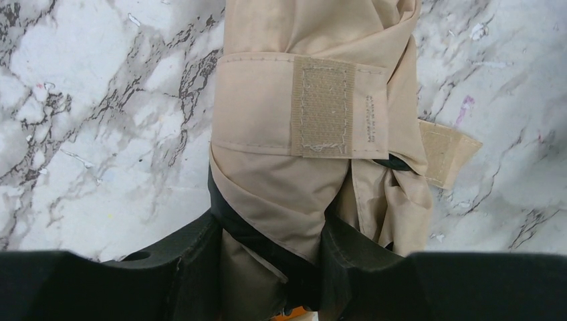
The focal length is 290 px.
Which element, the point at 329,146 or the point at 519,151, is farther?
the point at 519,151

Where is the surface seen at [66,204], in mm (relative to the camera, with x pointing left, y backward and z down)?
(117, -153, 22)

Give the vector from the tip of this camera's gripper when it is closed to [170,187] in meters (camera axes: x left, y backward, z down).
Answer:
(0.054, -0.003, -0.006)

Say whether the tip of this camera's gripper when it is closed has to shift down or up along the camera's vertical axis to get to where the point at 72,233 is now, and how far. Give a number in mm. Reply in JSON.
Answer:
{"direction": "down", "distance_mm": 20}

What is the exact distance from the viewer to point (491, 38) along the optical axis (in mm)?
139

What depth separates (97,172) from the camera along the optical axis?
0.488 feet

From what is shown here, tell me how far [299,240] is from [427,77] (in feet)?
0.34

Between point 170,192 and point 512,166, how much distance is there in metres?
0.19

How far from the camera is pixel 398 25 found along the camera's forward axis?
9.0 centimetres

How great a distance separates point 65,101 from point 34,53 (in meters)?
0.02

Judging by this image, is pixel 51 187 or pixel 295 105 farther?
pixel 51 187

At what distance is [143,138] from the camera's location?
0.14 m

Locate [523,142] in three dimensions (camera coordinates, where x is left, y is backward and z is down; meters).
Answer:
(-0.127, -0.153, -0.011)

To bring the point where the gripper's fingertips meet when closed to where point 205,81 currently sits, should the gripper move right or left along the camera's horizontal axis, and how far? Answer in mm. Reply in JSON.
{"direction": "left", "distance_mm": 32}

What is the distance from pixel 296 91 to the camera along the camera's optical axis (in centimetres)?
8.4

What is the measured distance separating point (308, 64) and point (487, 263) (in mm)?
65

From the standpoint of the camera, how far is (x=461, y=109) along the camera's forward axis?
147 mm

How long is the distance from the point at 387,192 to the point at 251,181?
0.149ft

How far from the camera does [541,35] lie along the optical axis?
13.9cm

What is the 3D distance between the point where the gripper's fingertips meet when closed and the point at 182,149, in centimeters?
5.3

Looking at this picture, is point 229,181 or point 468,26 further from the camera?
point 468,26

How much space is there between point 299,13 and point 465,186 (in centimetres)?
13.5

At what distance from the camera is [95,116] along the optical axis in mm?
141

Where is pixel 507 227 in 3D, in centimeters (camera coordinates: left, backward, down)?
(-12.8, -16.6, 3.7)

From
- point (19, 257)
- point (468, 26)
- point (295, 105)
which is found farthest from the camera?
point (468, 26)

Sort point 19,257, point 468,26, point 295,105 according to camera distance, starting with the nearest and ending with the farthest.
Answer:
point 19,257
point 295,105
point 468,26

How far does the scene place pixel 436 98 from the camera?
0.477 feet
